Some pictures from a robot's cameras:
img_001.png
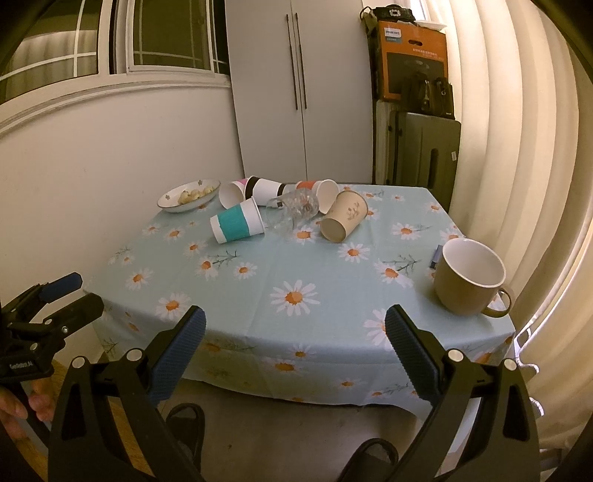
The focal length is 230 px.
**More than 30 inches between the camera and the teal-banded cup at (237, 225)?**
No.

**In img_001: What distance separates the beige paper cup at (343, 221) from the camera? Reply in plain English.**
Depth: 14.6 inches.

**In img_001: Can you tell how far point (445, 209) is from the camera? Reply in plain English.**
Point (445, 209) sits about 43.6 inches away.

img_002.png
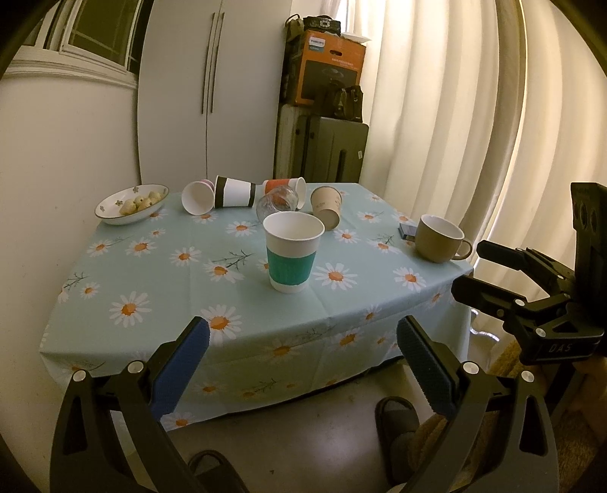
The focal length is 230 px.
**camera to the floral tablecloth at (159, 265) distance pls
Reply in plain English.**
Depth: 12.8 inches.

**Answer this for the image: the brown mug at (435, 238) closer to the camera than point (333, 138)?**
Yes.

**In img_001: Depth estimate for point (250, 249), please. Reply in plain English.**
16.0 inches or so.

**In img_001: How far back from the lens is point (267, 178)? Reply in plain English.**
Around 69.2 inches.

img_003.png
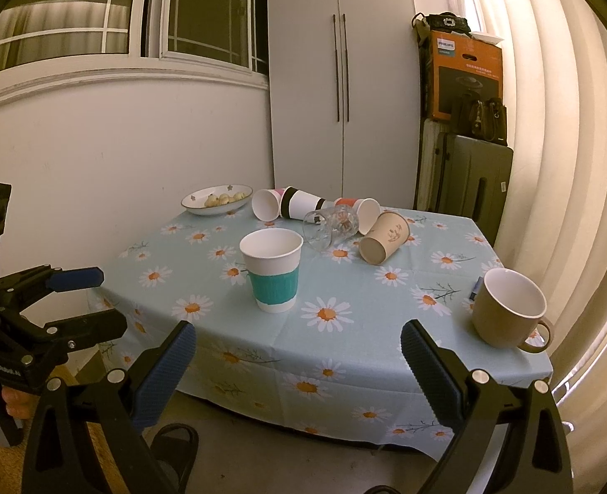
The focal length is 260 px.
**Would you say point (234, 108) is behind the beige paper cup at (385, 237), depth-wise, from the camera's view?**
Yes.

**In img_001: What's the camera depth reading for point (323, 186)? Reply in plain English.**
Depth: 18.0 inches.

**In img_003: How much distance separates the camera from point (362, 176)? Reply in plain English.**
Its depth is about 64.9 inches.

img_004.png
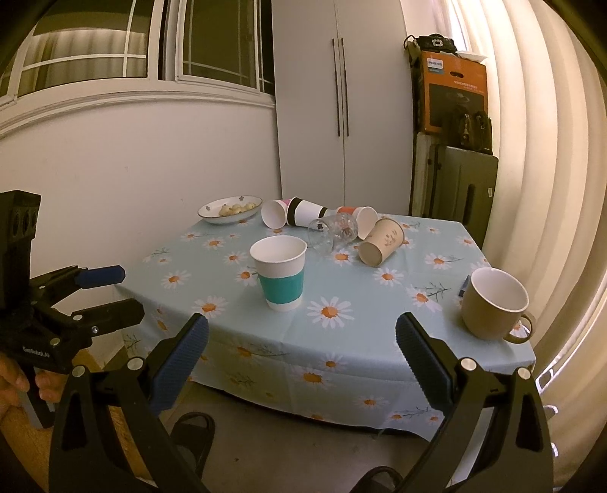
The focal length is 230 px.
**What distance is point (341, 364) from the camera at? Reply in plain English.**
Somewhere near 10.2 inches.

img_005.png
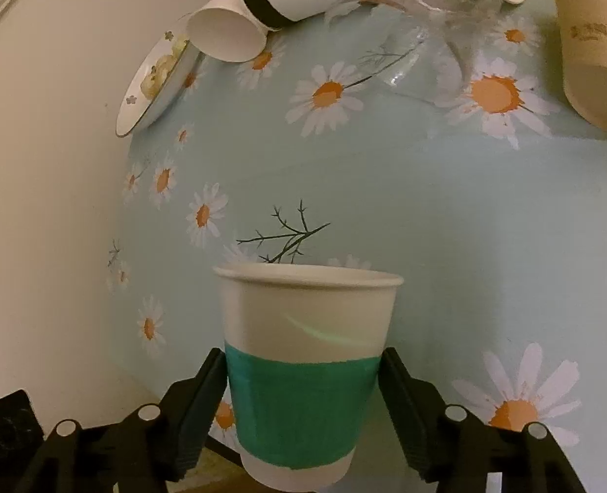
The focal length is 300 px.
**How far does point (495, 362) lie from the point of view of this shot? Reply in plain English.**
It's roughly 4.0 inches from the lens.

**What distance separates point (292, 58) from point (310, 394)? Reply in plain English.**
About 9.2 inches apart.

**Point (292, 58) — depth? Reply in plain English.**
Roughly 8.3 inches from the viewpoint.

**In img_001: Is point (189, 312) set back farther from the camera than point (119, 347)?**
No.

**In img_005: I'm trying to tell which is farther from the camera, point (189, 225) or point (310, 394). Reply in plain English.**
Point (189, 225) lies farther out.

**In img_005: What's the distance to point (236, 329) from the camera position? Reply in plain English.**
Maybe 3.7 inches.

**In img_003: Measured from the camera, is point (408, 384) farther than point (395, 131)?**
No.

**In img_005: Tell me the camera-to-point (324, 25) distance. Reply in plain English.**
Approximately 7.7 inches.

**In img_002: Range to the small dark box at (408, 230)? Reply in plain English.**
19.7 inches or so.

